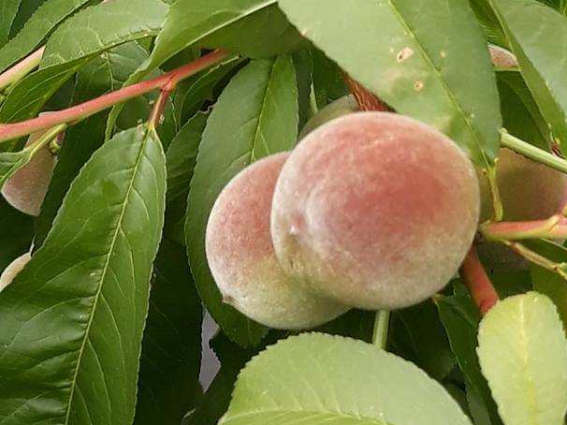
For the ripening peach at (374, 211), the width is 5 centimeters.
The z-distance from the camera to the ripening peach at (374, 211) is 31 centimeters.
The range from the camera to the reddish stem at (478, 282) is 35 centimeters.
The straight-line distance between the ripening peach at (374, 211) and the reddish stem at (478, 282) is 5 centimeters.
